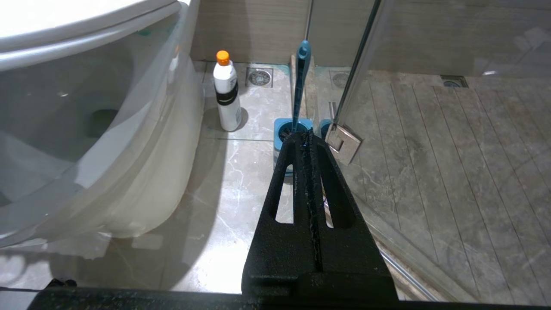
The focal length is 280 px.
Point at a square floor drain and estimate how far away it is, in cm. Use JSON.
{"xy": [259, 74], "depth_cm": 93.2}
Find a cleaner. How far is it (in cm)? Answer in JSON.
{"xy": [226, 87], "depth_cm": 67.9}
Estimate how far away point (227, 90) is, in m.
0.686
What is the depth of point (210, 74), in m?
0.911
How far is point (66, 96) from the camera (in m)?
0.581
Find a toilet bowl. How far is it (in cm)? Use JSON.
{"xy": [102, 95], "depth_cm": 61.8}
